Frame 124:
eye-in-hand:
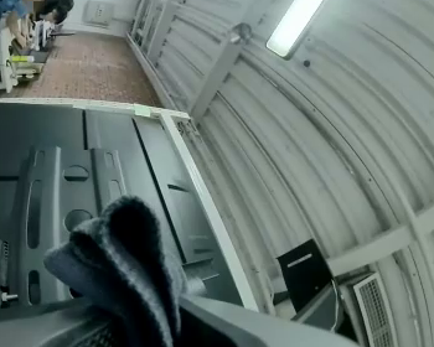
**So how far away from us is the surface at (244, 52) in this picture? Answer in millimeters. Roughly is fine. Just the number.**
1929

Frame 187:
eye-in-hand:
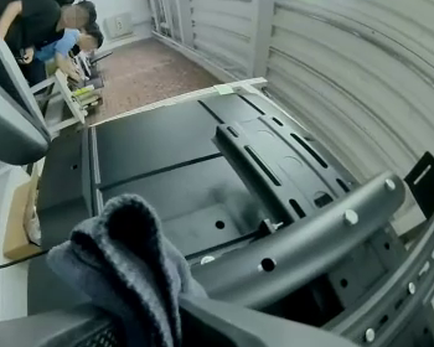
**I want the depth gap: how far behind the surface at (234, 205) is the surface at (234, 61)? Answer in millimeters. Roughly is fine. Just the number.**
2423

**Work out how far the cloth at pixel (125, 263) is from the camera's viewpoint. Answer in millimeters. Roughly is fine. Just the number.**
59

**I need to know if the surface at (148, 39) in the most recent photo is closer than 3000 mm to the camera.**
No

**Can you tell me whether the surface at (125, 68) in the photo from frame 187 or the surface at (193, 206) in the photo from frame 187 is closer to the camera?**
surface at (193, 206) in the photo from frame 187

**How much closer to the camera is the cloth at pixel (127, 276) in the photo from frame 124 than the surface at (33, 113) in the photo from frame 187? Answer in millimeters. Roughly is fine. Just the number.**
21

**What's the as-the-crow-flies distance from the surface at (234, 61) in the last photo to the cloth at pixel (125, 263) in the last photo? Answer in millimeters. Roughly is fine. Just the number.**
3189

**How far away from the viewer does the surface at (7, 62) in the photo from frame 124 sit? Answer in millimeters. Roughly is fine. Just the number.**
930

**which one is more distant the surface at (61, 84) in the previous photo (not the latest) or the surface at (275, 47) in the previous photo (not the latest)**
surface at (61, 84) in the previous photo (not the latest)

